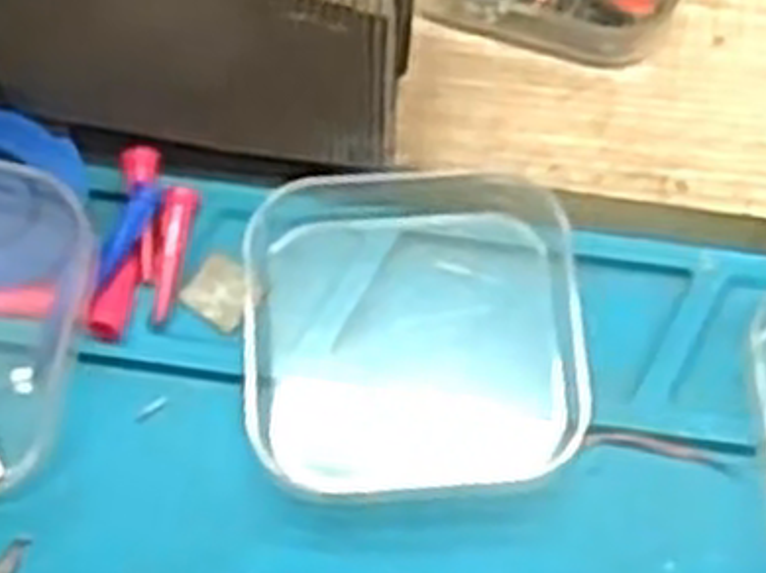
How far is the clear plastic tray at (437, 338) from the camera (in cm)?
29.8
